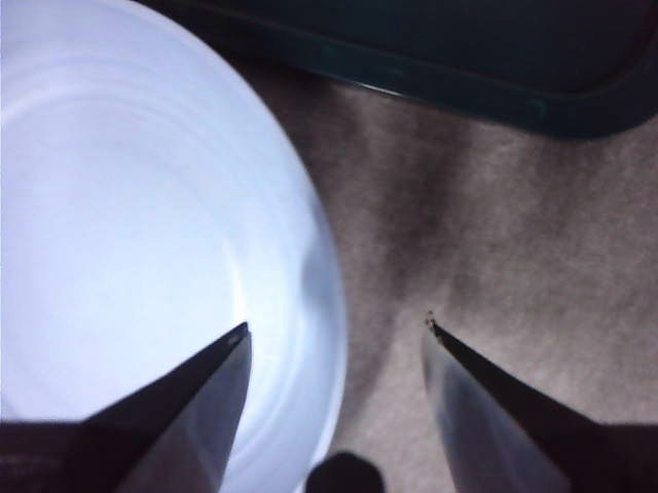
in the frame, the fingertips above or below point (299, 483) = above
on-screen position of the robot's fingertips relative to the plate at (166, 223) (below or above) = below
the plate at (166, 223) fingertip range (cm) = 8.3
